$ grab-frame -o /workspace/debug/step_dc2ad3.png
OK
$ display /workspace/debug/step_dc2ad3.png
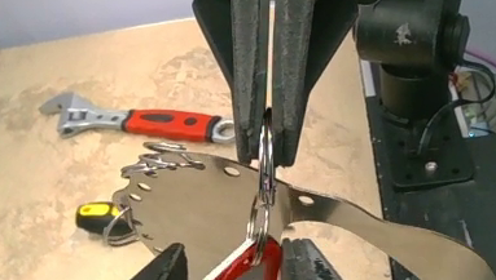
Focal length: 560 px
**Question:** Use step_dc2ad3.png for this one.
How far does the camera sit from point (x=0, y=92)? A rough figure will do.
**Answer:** It's roughly 0.73 m from the lens.

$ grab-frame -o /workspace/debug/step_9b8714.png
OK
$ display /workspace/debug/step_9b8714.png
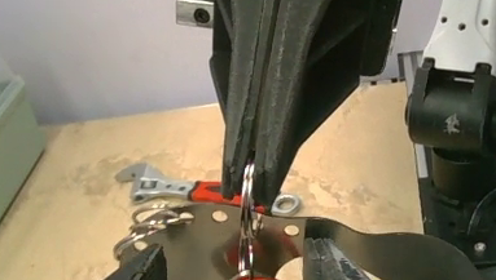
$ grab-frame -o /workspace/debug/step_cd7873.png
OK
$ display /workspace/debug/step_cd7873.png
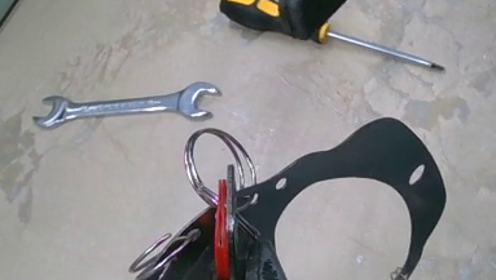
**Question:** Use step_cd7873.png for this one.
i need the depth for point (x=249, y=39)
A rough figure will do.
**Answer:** Point (x=249, y=39) sits about 0.50 m away.

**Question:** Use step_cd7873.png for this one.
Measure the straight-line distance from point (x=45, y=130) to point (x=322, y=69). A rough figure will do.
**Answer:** approx 0.25 m

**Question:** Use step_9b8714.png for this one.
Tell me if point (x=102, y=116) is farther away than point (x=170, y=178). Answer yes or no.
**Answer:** Yes

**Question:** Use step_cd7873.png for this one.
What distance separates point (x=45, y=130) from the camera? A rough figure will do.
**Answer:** About 0.50 m.

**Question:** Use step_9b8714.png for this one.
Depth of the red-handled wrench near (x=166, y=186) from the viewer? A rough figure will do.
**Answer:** Depth: 0.69 m.

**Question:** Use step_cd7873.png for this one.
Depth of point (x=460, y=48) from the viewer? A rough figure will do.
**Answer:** The depth is 0.44 m.

